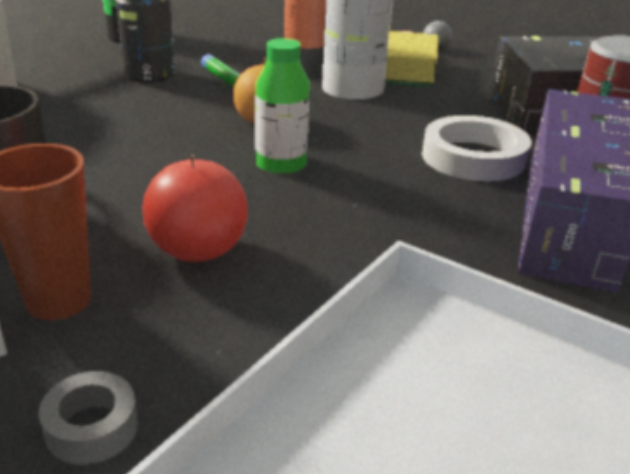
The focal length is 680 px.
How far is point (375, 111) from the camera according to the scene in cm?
80.4

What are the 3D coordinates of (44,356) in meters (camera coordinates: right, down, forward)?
(-0.178, 0.079, 0.432)

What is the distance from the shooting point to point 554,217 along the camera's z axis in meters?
0.506

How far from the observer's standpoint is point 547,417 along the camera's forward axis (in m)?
0.410

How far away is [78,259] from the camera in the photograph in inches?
17.73

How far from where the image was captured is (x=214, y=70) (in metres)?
0.878

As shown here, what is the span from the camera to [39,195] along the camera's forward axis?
1.321ft

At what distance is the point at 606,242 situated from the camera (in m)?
0.505

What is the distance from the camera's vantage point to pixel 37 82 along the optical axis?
0.852 metres

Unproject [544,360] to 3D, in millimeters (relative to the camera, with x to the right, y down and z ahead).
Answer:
(147, 80, 452)

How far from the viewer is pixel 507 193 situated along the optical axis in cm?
64.8
